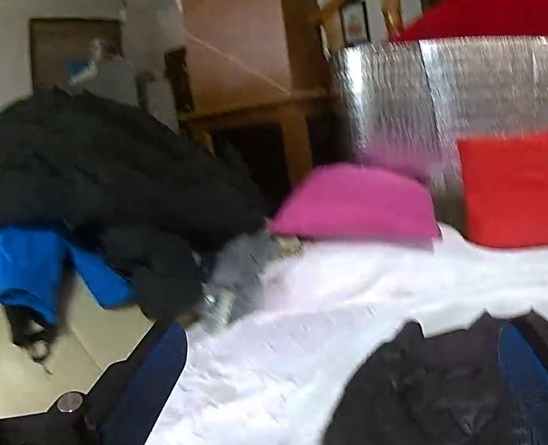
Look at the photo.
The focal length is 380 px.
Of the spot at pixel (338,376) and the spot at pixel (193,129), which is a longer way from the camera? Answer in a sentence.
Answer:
The spot at pixel (193,129) is the more distant one.
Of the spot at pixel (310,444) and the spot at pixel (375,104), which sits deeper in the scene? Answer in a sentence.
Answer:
The spot at pixel (375,104) is further.
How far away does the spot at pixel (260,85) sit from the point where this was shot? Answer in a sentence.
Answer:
The camera is 113.5 centimeters from the spot at pixel (260,85).
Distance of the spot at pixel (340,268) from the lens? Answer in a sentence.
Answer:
The spot at pixel (340,268) sits about 89.2 centimeters away.
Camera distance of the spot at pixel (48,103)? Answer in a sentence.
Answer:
It's roughly 73.4 centimeters from the lens.
